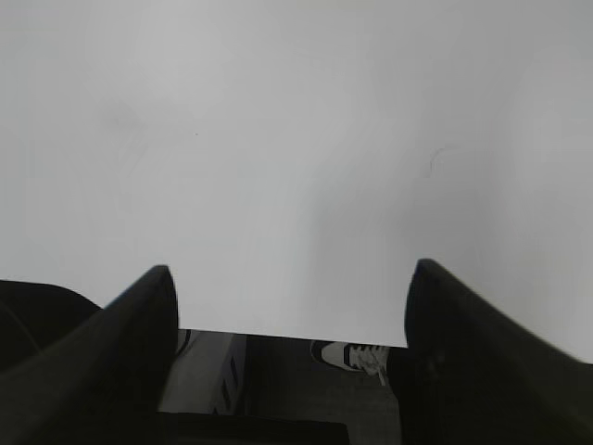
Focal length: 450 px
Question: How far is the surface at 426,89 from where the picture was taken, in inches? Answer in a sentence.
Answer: The camera sees the surface at 426,89 at a depth of 10.6 in.

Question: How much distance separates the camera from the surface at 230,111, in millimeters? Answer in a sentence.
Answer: The camera is separated from the surface at 230,111 by 271 mm.

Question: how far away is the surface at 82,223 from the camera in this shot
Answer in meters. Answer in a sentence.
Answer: In this image, the depth of the surface at 82,223 is roughly 0.288 m.

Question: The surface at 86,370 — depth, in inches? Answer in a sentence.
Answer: The surface at 86,370 lies at roughly 2.8 in from the camera.

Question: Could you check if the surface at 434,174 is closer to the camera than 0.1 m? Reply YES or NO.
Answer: NO

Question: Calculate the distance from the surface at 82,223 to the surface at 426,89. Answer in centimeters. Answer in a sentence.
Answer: The actual distance between the surface at 82,223 and the surface at 426,89 is close to 22.7 cm.

